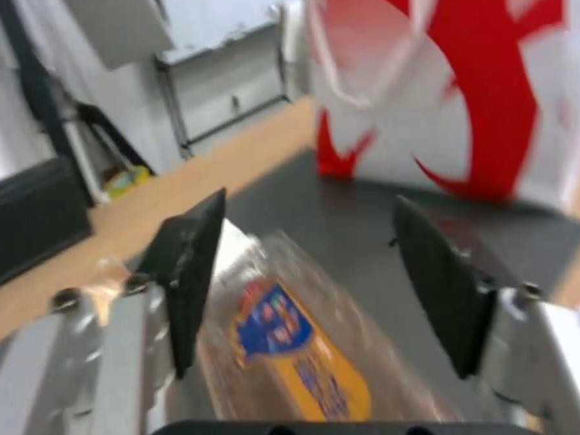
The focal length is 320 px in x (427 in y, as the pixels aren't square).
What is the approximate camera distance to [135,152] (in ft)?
6.716

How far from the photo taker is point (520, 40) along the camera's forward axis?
0.246 meters

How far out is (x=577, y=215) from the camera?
0.296 meters

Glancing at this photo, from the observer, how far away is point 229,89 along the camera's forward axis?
3209 millimetres

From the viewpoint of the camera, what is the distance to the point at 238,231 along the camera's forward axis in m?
0.397

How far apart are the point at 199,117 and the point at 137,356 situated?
3.208 meters

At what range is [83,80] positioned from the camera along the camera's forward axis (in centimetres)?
238.5

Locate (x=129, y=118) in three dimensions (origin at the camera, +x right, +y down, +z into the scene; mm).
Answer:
(-1370, -632, 2653)

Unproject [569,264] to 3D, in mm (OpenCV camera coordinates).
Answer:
(228, 29, 259)

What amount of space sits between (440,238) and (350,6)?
240 mm

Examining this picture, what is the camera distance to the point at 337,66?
0.335 meters

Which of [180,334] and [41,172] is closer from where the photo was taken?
[180,334]

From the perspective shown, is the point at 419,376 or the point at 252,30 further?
the point at 252,30

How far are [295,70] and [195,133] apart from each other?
1261 mm

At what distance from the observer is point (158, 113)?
2789mm

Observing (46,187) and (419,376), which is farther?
(46,187)

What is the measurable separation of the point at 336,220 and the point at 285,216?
6.9 cm
